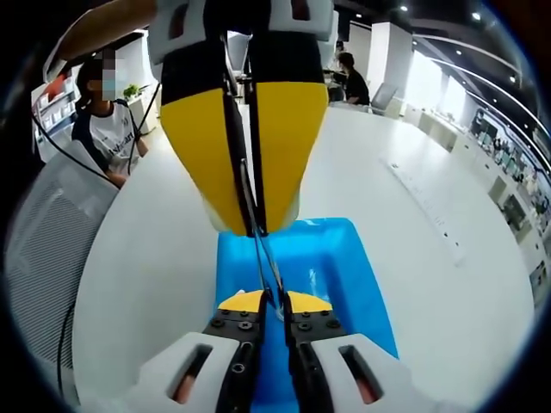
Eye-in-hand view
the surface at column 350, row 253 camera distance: 6.1in
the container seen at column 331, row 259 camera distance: 7.2in
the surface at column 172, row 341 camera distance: 4.6in
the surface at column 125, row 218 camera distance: 8.5in
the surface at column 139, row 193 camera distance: 10.2in
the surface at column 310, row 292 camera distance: 6.4in
